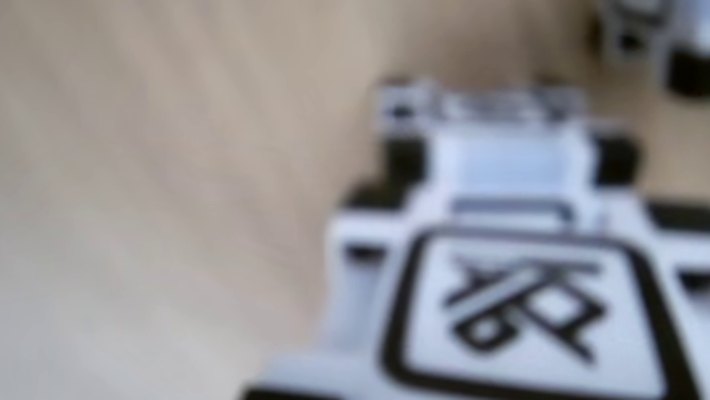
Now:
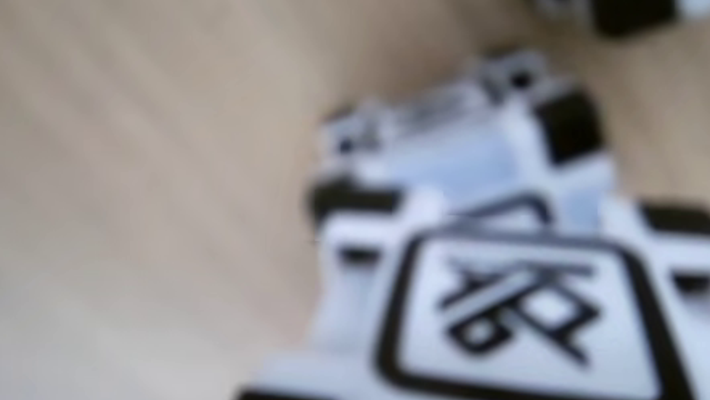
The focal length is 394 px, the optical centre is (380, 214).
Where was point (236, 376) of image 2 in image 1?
[186, 317]
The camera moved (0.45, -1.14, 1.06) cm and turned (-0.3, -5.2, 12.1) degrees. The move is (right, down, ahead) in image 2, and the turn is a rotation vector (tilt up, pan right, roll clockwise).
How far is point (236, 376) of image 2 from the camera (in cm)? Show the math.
In image 1: (186, 317)
Lens distortion: small
Corrected for the turn = (186, 317) rotated by (0.3, 5.2, -12.1) degrees = (253, 344)
Parallax in y = 344 − 376 = -32 px
Pixels from centre = 344 − 214 = 130 px
Depth = (focal length × move down − pixels from centre × move ahead) / parallax = (394 × (-1.14) − 130 × 1.06) / (-32) = (-449.16 − 137.8) / (-32) = -586.96 / (-32) = 18.3 cm
